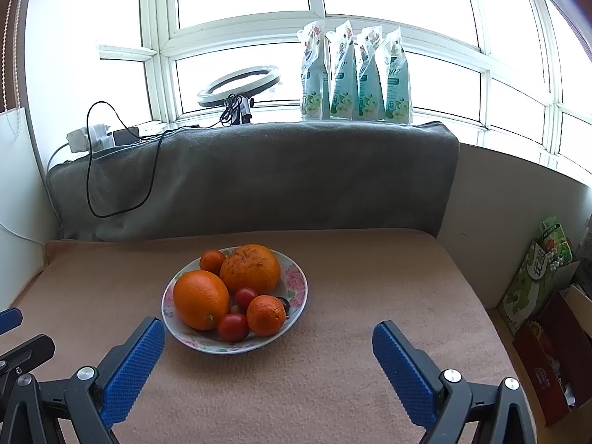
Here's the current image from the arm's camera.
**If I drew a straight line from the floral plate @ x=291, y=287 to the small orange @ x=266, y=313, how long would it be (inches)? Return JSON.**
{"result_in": 3.2}

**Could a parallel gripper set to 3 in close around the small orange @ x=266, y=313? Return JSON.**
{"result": true}

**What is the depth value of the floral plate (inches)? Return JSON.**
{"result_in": 12.0}

